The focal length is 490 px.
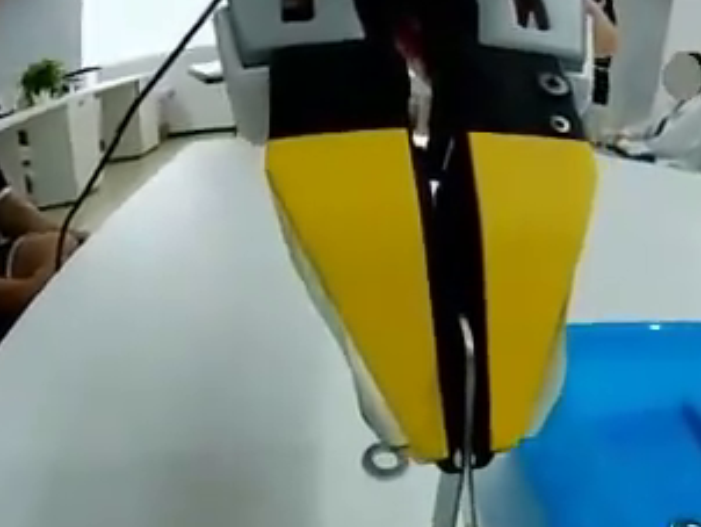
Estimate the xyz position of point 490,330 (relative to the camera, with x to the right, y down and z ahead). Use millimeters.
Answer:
(18, 9, 62)

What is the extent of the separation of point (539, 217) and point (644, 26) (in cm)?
484.4

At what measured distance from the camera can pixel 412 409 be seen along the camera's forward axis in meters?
0.06

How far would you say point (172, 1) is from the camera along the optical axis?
375.7 centimetres

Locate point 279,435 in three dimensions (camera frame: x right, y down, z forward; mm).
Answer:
(-32, 71, 200)

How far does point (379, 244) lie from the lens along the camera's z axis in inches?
2.60

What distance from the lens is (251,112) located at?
0.273 feet

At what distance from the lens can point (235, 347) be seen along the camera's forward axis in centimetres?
25.9

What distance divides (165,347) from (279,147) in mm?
216

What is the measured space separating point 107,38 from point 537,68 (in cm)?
495.6

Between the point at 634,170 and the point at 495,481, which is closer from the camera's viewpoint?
the point at 495,481

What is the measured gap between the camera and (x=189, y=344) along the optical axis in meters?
0.26

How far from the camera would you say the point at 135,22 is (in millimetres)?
3819

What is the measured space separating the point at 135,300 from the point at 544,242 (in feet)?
0.98

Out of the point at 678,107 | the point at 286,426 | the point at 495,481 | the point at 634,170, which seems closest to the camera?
the point at 495,481

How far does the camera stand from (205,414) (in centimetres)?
21.2

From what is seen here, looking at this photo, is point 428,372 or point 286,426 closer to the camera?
point 428,372

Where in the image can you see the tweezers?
(456, 497)
